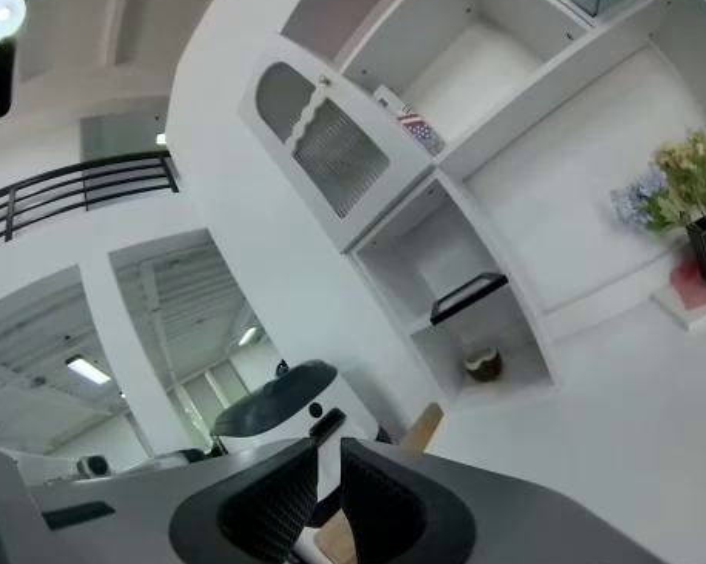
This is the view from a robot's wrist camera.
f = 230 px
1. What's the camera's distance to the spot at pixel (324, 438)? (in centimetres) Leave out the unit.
65.8
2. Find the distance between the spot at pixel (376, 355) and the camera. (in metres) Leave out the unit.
0.982
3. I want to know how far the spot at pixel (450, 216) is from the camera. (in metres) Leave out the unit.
0.662
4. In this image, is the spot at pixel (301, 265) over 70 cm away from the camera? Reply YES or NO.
YES
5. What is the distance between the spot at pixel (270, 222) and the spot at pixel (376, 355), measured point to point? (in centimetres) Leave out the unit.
85.5
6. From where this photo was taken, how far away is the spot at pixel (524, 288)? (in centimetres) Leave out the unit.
42.8
